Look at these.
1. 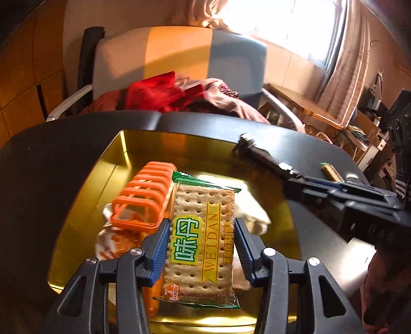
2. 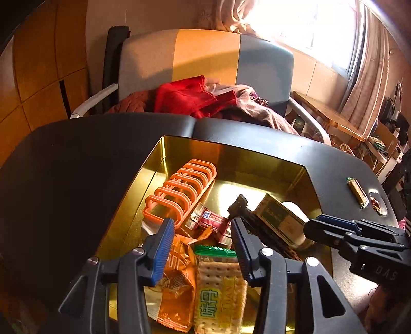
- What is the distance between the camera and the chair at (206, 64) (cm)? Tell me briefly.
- The chair at (206, 64) is at a depth of 73cm.
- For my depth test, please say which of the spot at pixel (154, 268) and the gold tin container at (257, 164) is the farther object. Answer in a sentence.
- Of the spot at pixel (154, 268) and the gold tin container at (257, 164), the one farther from the camera is the gold tin container at (257, 164).
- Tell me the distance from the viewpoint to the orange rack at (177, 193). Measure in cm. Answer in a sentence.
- In camera coordinates, the orange rack at (177, 193) has a depth of 18cm.
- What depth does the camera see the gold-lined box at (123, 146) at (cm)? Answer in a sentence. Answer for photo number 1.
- The photo places the gold-lined box at (123, 146) at a depth of 26cm.
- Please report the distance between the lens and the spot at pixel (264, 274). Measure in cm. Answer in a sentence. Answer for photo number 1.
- The distance from the camera to the spot at pixel (264, 274) is 6cm.
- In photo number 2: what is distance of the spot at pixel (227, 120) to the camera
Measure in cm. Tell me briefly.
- The depth of the spot at pixel (227, 120) is 45cm.
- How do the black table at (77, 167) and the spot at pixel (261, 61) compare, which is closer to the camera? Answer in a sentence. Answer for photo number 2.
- Comparing how far the black table at (77, 167) and the spot at pixel (261, 61) are from the camera, the nearer is the black table at (77, 167).
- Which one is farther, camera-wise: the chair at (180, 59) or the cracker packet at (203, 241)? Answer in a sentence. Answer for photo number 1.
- Between the cracker packet at (203, 241) and the chair at (180, 59), the one that lies farther from the camera is the chair.
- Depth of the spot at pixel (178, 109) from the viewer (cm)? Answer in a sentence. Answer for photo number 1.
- Seen from the camera, the spot at pixel (178, 109) lies at a depth of 58cm.
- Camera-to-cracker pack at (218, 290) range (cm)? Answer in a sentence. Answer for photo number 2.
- Along the camera's viewing axis, the cracker pack at (218, 290) is 12cm out.
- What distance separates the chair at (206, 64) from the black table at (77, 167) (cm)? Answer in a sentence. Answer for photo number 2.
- A straight line from the chair at (206, 64) to the black table at (77, 167) would be 83cm long.
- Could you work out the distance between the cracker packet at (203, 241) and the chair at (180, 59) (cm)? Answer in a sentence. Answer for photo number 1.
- The distance separating the cracker packet at (203, 241) and the chair at (180, 59) is roughly 95cm.
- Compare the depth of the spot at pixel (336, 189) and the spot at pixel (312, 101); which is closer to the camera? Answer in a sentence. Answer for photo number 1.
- Between the spot at pixel (336, 189) and the spot at pixel (312, 101), the one closer to the camera is the spot at pixel (336, 189).
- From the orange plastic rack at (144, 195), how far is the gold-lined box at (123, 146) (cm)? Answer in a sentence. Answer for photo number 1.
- The distance of the orange plastic rack at (144, 195) from the gold-lined box at (123, 146) is about 17cm.
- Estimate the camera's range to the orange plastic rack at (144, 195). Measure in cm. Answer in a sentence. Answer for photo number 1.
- The distance between the lens and the orange plastic rack at (144, 195) is 13cm.
